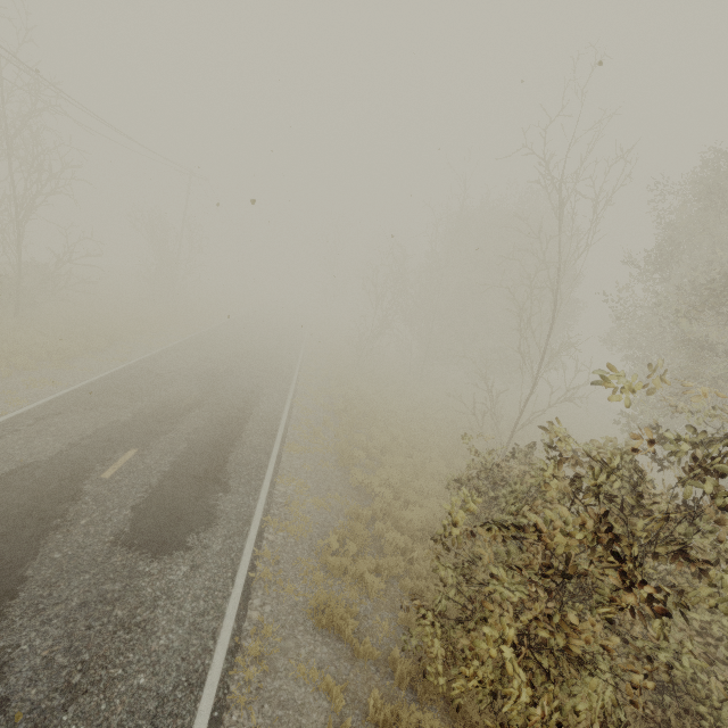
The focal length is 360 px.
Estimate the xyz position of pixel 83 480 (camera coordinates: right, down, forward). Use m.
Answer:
(-6.32, 2.63, 8.20)

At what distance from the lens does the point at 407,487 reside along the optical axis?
1216 cm

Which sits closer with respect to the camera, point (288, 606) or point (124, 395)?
point (288, 606)

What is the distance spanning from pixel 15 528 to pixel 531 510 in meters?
8.67

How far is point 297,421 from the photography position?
15320mm

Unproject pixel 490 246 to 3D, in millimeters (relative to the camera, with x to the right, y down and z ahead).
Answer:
(9729, -9031, 27922)

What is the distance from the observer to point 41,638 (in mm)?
5027

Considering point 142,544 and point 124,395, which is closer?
point 142,544

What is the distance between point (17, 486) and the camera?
24.8 ft

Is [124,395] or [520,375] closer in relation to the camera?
[124,395]

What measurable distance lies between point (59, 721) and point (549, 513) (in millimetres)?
6073

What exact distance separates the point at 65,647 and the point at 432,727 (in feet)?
17.7

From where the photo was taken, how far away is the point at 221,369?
60.8 ft

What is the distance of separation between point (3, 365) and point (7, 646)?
1187 cm

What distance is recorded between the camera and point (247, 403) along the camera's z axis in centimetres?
1520

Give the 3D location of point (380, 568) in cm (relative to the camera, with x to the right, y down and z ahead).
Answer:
(37, 459, 818)

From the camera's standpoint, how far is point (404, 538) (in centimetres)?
931

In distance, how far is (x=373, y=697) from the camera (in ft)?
18.0

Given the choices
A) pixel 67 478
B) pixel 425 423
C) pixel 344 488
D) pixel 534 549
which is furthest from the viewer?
pixel 425 423

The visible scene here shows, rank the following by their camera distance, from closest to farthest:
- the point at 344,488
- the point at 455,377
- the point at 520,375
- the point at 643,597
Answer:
the point at 643,597, the point at 344,488, the point at 520,375, the point at 455,377

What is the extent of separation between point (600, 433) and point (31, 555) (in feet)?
101
